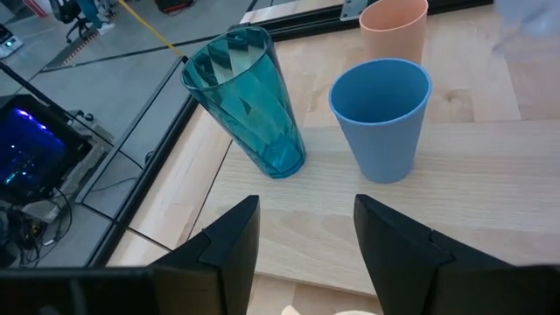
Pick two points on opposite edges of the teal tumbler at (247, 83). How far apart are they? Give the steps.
Physical size ≈ 15.0 cm
Opposite edges: (210, 42), (303, 144)
Size in the image = √((303 - 210)² + (144 - 42)²) = 138 px
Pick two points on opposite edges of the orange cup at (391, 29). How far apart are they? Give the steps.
Physical size ≈ 7.6 cm
Opposite edges: (361, 28), (425, 32)
Size in the image = √((425 - 361)² + (32 - 28)²) = 64 px
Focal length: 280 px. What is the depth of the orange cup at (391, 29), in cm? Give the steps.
Distance = focal length × physical size / size in the image = 280 × 7.6 / 64 = 33.2 cm
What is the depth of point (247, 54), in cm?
28.6
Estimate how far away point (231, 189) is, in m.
0.37
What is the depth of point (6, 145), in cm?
167.1
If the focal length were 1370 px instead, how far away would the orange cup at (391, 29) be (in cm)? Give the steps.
Distance = focal length × physical size / size in the image = 1370 × 7.6 / 64 = 162.7 cm
